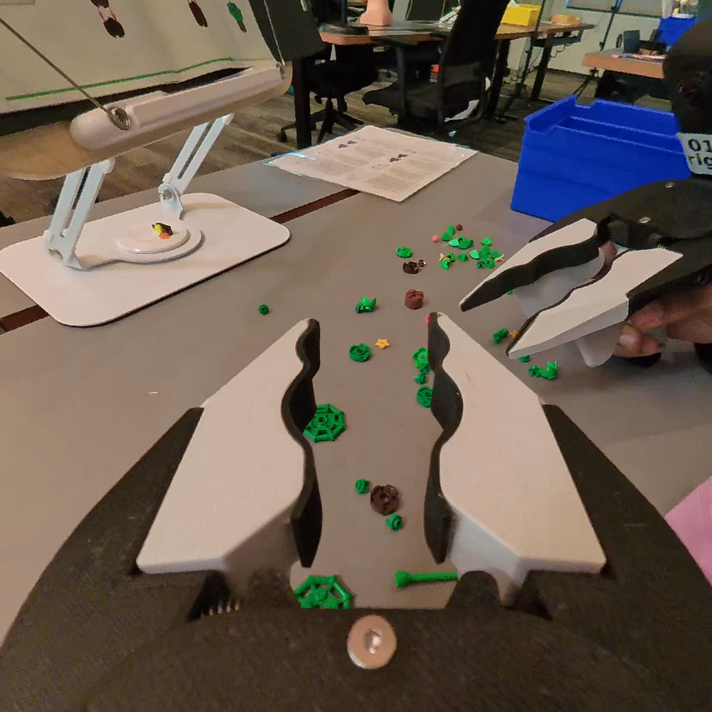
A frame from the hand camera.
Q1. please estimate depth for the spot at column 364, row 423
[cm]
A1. 25.8 centimetres.

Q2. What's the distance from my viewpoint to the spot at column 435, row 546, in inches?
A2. 3.1 inches.

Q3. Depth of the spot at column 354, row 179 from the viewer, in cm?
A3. 56.8 centimetres.

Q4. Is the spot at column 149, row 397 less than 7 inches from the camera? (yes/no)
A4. No.

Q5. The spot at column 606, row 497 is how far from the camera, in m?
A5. 0.070 metres.

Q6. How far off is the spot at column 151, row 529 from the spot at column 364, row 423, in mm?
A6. 194 millimetres.

